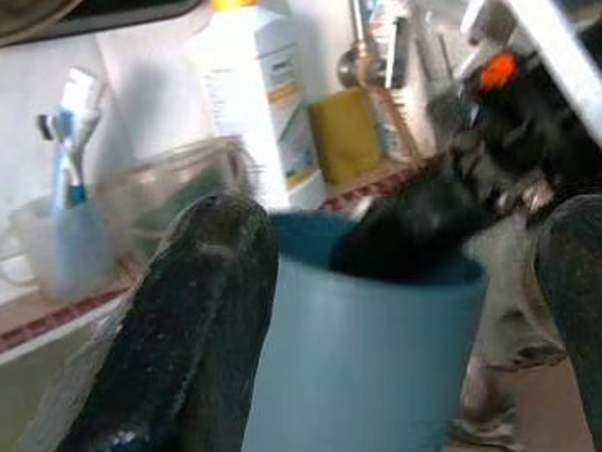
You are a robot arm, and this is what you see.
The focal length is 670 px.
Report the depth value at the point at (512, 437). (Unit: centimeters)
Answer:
31.9
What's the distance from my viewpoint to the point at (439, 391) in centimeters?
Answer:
20.2
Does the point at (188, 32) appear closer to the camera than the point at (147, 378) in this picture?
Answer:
nope
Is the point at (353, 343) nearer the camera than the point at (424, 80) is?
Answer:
yep
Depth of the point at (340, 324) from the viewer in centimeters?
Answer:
19.0
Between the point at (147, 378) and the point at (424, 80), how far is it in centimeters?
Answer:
67.2
